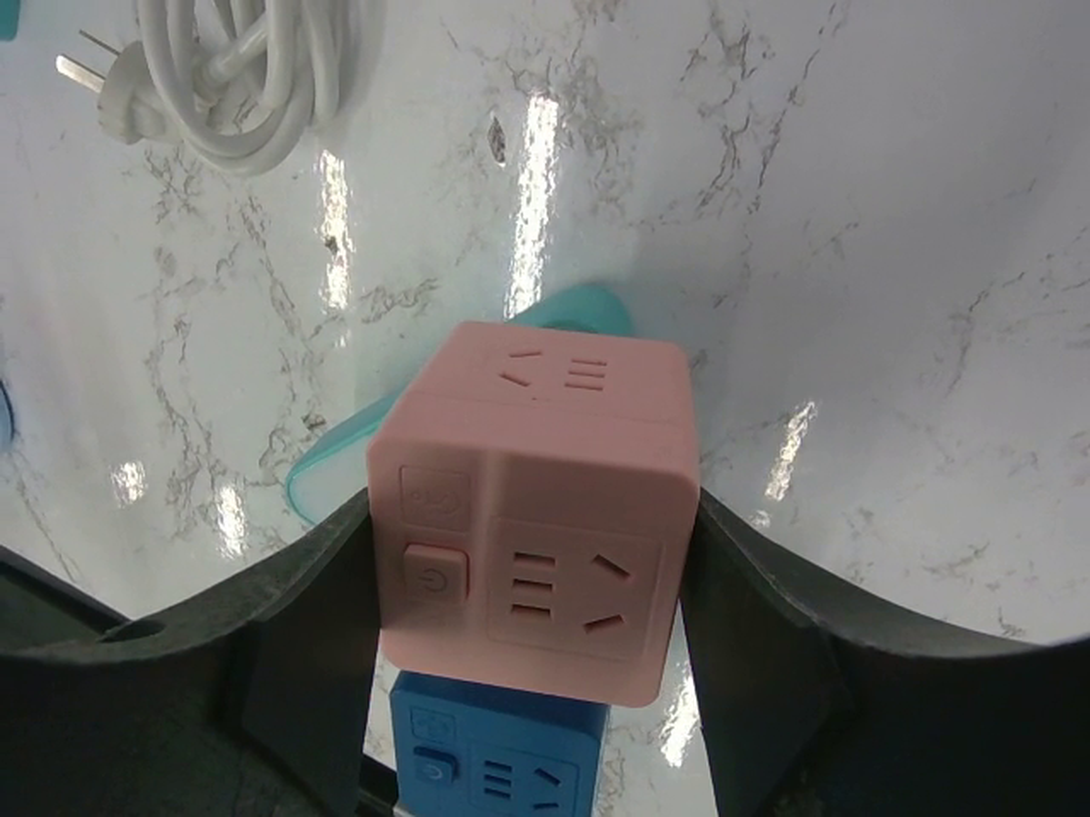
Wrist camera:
Scanning this photo from bottom to top, which do you reach first, the blue cube at x=482, y=749 or the pink cube at x=532, y=463? Return JSON. Answer: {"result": "the blue cube"}
Cropping slivers off the image's upper edge, which object is lost sooner, the blue cube at x=482, y=749 or the pink cube at x=532, y=463? Return JSON. Answer: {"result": "the pink cube"}
